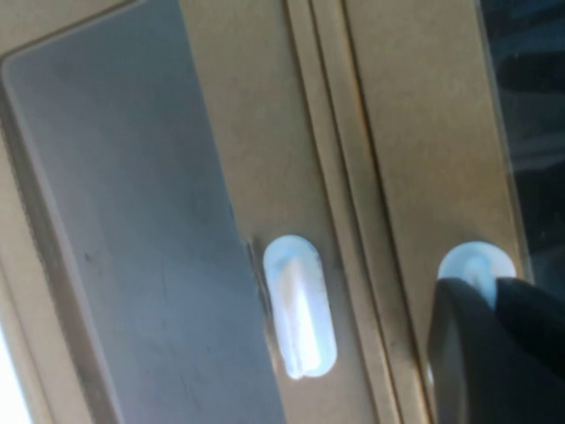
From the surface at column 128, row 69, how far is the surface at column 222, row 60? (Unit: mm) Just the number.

30

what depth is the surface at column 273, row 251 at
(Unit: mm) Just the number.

134

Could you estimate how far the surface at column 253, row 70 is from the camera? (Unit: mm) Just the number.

127

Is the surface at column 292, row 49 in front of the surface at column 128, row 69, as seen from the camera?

Yes

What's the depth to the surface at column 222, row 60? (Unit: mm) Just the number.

129

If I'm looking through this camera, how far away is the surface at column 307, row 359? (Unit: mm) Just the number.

134

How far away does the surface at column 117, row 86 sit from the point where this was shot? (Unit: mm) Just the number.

146

